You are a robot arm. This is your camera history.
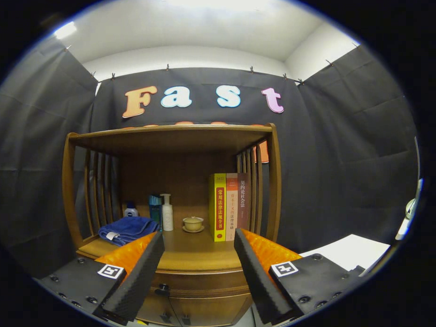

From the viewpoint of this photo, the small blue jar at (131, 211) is 54.9 cm away.
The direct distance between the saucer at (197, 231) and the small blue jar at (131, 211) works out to 29.9 cm.
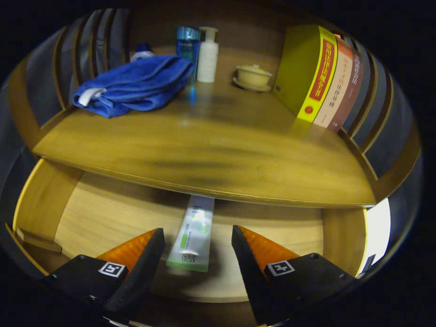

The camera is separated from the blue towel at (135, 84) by 15.4 cm.
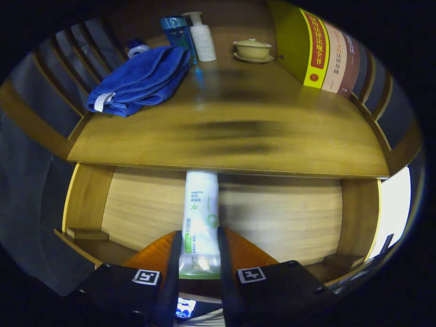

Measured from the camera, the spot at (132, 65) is 17.9 cm away.
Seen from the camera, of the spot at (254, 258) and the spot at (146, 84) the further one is the spot at (146, 84).
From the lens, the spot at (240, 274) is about 5.8 cm away.
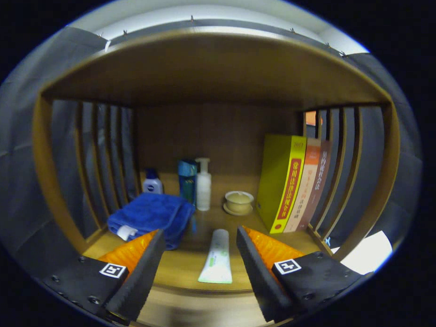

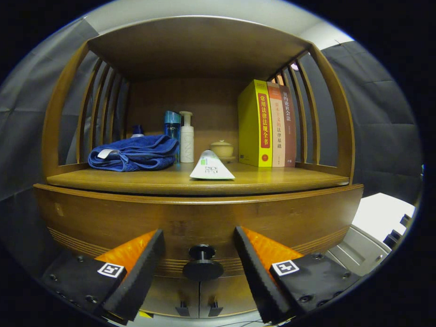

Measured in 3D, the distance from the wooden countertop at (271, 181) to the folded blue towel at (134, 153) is 23.9 cm.
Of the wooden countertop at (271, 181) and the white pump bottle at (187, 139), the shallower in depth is the wooden countertop.
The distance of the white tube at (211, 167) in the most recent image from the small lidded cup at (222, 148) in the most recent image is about 23.4 cm.
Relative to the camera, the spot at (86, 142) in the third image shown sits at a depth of 19.7 cm.
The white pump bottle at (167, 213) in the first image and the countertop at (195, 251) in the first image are 24.3 cm apart.
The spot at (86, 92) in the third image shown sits 17.7 cm from the camera.
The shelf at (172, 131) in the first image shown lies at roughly 34.4 cm from the camera.
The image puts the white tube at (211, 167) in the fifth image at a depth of 21.6 cm.
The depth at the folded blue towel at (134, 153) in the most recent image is 25.8 cm.
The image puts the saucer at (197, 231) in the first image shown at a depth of 54.7 cm.
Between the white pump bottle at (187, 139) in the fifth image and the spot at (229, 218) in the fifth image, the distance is 37.2 cm.
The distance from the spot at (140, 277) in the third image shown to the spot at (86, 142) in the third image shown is 26.9 cm.
